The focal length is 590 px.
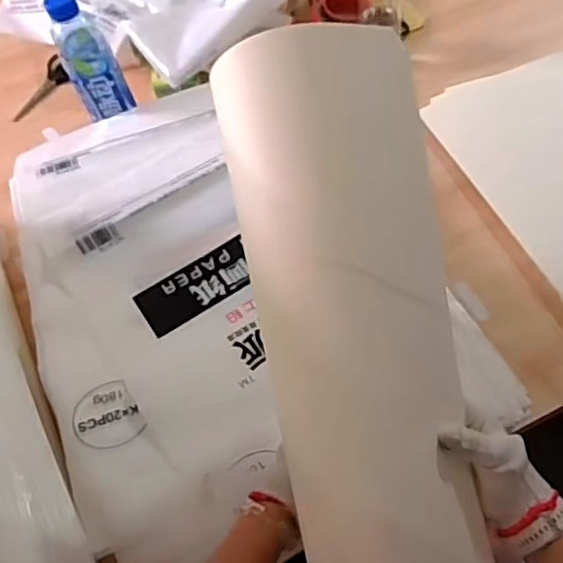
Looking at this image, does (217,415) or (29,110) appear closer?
(217,415)

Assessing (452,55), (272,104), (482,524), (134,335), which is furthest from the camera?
(452,55)

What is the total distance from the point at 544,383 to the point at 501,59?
21.70 inches

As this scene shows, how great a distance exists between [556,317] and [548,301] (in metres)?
0.023

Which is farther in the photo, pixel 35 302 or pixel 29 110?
pixel 29 110

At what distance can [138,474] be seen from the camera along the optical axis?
619 mm

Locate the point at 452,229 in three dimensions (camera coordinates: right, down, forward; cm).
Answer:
(24.1, -7.1, 81.9)

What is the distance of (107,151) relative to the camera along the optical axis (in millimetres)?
878

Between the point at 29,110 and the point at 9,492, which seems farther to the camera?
the point at 29,110

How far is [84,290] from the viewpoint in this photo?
2.446 feet

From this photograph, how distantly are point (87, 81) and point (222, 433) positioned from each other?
0.541 metres

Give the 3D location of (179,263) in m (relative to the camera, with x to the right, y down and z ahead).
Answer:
(-0.125, -0.020, 0.759)

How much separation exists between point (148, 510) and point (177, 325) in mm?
213

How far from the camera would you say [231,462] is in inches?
23.98

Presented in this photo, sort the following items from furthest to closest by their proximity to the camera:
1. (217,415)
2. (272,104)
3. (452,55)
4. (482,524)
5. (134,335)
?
1. (452,55)
2. (134,335)
3. (217,415)
4. (482,524)
5. (272,104)

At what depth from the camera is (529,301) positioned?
28.61 inches

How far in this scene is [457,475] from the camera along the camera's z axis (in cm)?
45.9

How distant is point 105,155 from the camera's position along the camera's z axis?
0.874 meters

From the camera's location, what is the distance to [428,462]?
443mm

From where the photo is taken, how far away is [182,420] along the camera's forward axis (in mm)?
639

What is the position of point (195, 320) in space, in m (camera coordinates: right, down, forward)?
(-0.100, 0.048, 0.709)

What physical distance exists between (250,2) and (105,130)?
29.9cm

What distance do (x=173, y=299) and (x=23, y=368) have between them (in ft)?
0.618
